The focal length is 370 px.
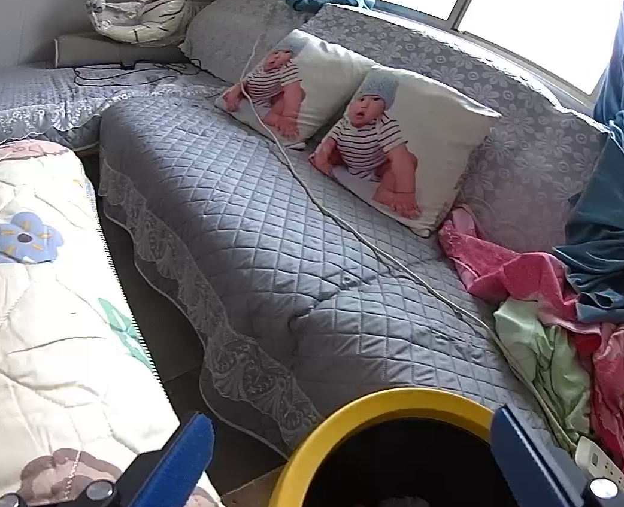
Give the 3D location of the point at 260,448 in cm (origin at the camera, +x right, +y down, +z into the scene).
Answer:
(-10.2, 35.4, 60.6)

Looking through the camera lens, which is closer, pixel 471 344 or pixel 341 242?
pixel 471 344

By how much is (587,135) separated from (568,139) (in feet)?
0.19

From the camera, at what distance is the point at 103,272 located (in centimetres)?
31.5

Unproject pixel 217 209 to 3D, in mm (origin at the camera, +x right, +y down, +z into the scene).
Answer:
(-163, -79, 619)

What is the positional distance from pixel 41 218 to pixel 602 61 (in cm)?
168.1

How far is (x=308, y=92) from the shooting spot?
3.277 feet

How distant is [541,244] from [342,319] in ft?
1.92

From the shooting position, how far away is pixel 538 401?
462 mm

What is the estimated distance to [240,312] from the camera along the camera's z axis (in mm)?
533

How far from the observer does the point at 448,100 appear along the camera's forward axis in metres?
0.80

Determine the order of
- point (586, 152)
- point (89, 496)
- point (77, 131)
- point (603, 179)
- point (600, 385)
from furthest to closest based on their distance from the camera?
point (77, 131), point (586, 152), point (603, 179), point (600, 385), point (89, 496)

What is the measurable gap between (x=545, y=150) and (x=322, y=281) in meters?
0.70

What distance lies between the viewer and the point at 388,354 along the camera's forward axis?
46.3 centimetres

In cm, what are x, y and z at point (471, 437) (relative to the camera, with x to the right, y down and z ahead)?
(14.5, 16.6, 28.3)

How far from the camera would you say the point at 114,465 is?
16.1 cm

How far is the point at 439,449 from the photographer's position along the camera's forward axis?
0.29 metres

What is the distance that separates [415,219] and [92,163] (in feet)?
3.44

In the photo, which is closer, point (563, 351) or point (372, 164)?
point (563, 351)

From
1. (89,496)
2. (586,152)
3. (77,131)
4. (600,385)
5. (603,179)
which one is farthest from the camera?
(77,131)

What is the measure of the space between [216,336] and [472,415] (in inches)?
16.34

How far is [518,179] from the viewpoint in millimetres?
816
